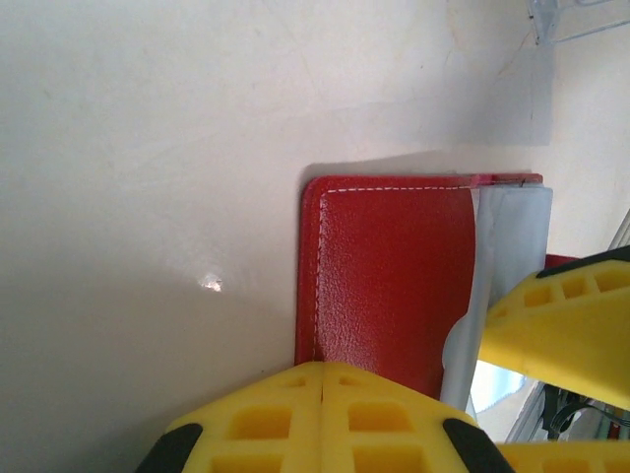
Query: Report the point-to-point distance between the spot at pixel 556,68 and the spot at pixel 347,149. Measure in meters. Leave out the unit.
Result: 0.159
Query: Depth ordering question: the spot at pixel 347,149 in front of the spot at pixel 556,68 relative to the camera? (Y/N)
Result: Y.
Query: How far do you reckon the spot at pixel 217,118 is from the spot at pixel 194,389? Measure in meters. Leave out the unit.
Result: 0.049
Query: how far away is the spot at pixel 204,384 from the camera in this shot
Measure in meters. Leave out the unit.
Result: 0.073
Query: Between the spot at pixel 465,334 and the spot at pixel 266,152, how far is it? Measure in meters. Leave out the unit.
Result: 0.109
